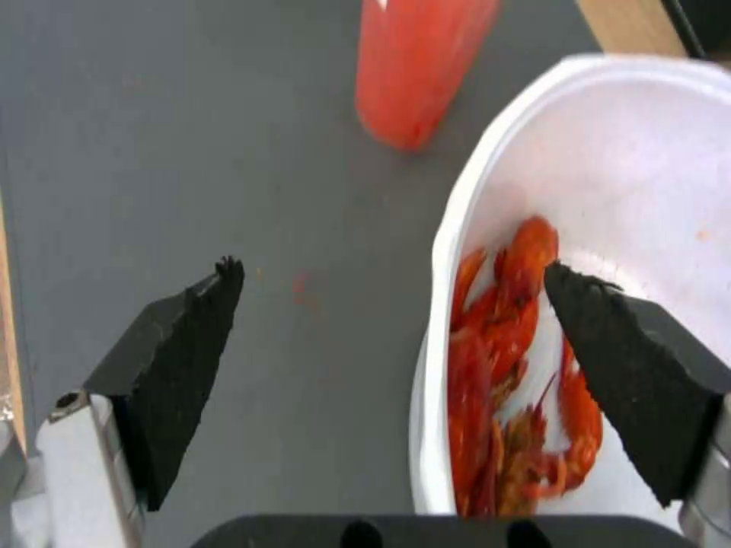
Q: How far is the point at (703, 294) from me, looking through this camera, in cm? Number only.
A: 20.2
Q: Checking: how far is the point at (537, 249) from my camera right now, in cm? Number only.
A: 19.4
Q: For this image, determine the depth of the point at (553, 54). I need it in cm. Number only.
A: 27.9
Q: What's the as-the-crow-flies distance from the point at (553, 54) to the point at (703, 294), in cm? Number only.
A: 16.1
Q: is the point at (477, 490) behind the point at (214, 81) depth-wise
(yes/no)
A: No
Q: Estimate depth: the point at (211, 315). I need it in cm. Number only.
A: 9.7
